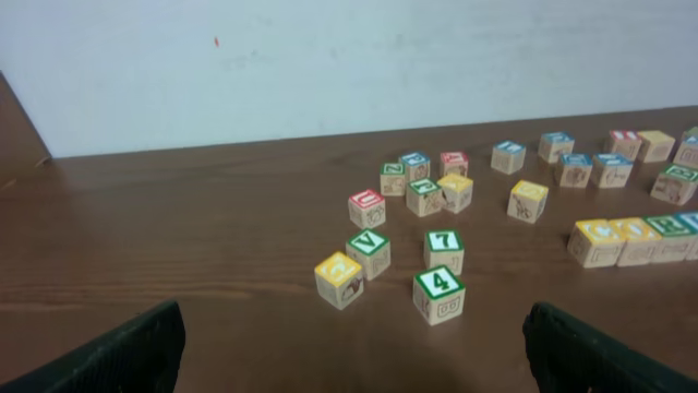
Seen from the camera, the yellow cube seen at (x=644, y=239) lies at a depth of 29.8 cm.
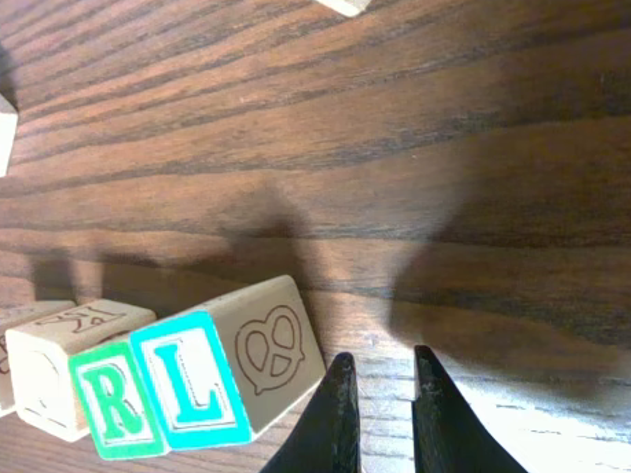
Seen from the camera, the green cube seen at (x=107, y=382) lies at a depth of 11.4 cm.
